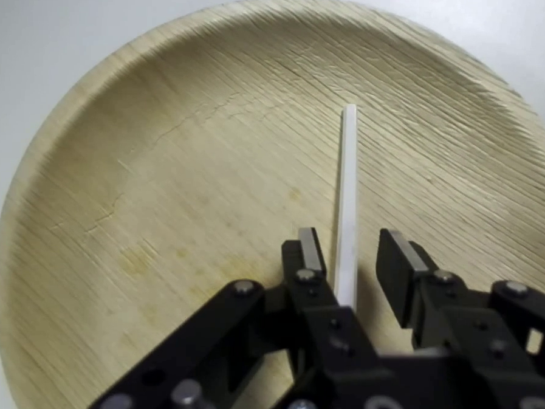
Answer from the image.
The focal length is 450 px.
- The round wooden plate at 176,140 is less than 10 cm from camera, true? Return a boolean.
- false
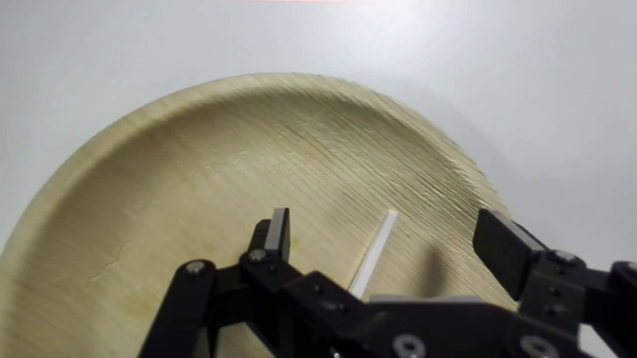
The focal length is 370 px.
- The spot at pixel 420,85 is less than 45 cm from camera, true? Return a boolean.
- true
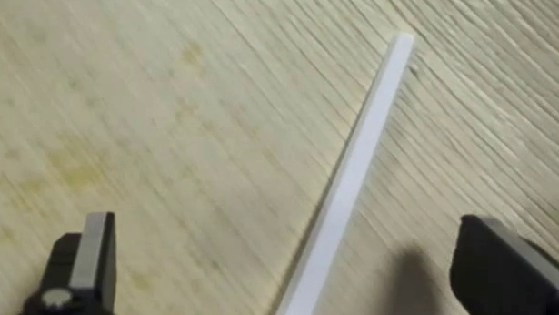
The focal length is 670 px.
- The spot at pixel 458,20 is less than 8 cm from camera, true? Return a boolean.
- false
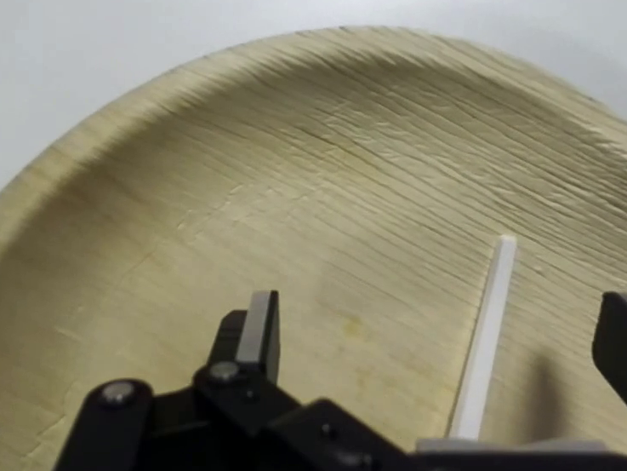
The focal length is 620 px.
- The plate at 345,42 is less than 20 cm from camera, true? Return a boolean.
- true
